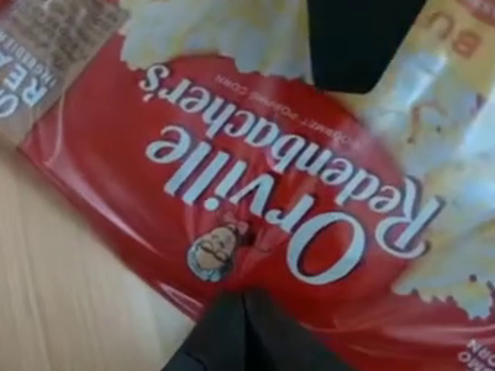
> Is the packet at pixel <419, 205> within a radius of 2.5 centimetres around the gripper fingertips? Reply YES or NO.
NO
